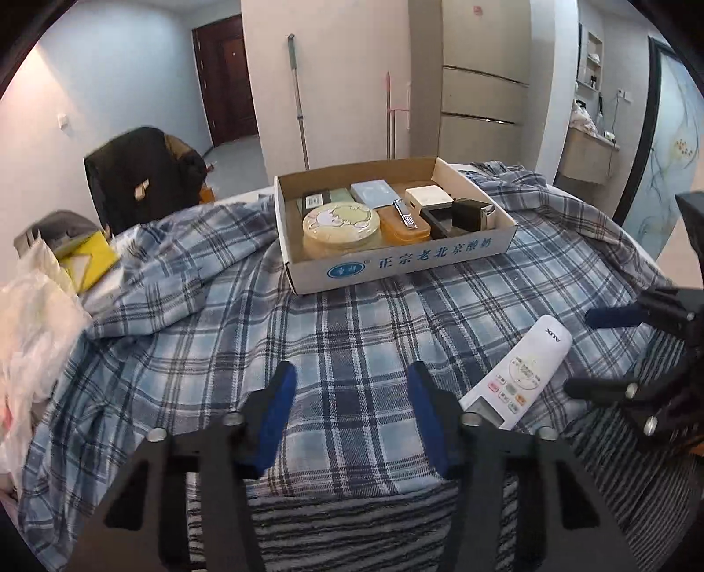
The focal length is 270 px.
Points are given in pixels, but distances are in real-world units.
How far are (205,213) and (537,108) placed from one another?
72.42 inches

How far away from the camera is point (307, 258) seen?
26.3 centimetres

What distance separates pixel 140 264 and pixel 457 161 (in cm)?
140.5

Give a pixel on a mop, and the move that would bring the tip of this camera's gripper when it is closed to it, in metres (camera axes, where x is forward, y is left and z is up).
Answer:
(298,101), offset (1.096, 0.306, 1.148)

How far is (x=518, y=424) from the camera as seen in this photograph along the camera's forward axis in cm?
14.5

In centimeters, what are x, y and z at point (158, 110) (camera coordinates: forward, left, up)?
(173.8, 200.5, 193.2)

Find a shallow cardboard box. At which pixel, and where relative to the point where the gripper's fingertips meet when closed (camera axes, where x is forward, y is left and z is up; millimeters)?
[396, 260], offset (100, -39, 67)

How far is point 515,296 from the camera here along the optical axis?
228 millimetres

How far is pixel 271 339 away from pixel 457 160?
1.38 meters

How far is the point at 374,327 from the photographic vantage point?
0.21 meters

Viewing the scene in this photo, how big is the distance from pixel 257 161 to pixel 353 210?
2895mm

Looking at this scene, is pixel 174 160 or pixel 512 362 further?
pixel 174 160

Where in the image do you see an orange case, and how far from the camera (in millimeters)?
(403,227), 267 millimeters

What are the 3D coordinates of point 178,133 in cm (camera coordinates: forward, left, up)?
(225.9, 204.1, 192.7)

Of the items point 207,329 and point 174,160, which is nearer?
point 207,329

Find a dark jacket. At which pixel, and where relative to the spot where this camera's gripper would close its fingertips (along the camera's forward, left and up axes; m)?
[141, 172], offset (0.774, 1.016, 0.639)

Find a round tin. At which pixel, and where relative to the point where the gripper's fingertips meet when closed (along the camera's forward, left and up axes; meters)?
(341, 225), offset (0.093, 0.008, 0.096)

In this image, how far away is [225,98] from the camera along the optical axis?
9.309 feet

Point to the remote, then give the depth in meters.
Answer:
(524, 374), 0.157 meters

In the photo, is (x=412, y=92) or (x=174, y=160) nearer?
(x=174, y=160)

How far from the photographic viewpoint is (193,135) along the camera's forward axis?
2.66 m

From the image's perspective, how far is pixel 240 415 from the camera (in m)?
0.07

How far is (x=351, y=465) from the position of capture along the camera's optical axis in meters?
0.14
